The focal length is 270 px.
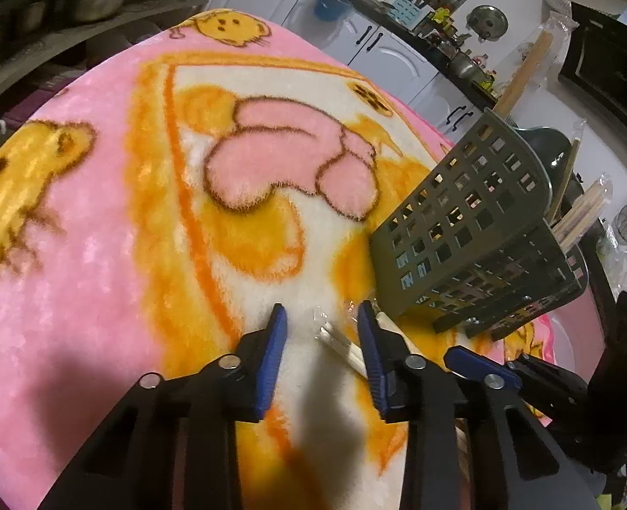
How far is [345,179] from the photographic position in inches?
8.17

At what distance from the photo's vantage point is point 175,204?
0.399ft

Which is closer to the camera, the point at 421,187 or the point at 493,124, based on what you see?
the point at 493,124

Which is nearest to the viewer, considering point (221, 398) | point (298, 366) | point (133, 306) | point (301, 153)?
point (221, 398)

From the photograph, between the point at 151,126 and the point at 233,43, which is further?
the point at 233,43

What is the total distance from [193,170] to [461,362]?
7.81 inches

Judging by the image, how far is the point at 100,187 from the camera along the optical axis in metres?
0.101

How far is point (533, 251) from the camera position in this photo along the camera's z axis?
0.336ft

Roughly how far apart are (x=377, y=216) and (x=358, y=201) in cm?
2.0

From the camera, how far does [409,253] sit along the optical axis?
0.149m

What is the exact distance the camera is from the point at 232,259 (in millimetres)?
125

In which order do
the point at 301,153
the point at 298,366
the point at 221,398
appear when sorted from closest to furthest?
1. the point at 221,398
2. the point at 298,366
3. the point at 301,153

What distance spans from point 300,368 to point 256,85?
24.3cm

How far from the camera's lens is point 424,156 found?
1.168 feet

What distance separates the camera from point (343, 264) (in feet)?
0.529

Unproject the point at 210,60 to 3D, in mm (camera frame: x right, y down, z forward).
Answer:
(-105, -194, 203)

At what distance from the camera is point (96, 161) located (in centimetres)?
10.3

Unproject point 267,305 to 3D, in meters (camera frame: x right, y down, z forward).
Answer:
(-0.021, 0.024, 0.123)

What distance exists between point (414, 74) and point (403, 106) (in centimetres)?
98.4

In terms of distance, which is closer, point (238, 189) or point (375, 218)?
point (238, 189)

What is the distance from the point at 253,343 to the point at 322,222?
98mm

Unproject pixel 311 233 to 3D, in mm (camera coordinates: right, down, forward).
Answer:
(-1, -13, 160)

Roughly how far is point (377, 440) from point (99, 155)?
21.7cm
